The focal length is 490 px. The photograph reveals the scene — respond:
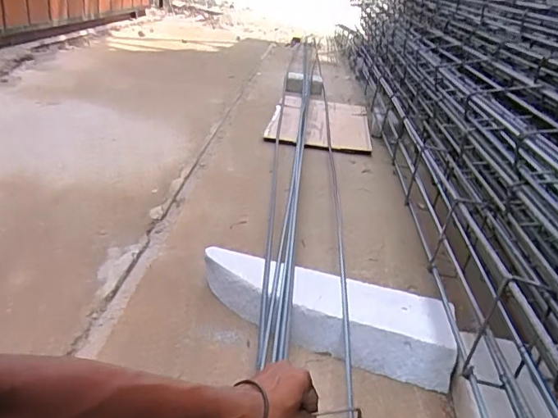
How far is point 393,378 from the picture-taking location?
81.1cm

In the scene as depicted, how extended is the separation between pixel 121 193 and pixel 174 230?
237 millimetres

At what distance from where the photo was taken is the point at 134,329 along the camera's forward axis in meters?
0.870

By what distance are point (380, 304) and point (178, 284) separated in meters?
0.407

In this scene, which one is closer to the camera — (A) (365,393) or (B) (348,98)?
(A) (365,393)

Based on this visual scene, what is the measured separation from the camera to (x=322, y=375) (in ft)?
2.610

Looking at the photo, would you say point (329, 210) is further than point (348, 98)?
No

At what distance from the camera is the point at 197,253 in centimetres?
108.9

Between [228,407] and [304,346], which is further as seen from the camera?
[304,346]

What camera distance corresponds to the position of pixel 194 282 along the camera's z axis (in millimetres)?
998

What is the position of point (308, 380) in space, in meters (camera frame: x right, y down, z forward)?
(0.032, 0.191, 0.540)

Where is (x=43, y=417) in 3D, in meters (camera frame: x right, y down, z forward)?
(-0.174, 0.154, 0.360)

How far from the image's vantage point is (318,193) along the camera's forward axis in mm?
1464

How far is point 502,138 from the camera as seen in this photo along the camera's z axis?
102.3 centimetres

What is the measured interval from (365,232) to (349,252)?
0.494 ft

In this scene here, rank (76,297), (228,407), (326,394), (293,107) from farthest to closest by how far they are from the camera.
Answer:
(293,107) → (76,297) → (326,394) → (228,407)

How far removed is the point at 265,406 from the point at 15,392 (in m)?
0.246

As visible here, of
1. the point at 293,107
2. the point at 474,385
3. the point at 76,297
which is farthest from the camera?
the point at 293,107

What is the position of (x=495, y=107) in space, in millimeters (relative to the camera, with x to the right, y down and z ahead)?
(452, -212, 1020)

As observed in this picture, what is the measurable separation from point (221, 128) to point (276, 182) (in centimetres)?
57.3

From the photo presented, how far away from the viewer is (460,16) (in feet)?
6.529

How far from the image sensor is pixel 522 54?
1.450 m

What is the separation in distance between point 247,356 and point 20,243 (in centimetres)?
56.6
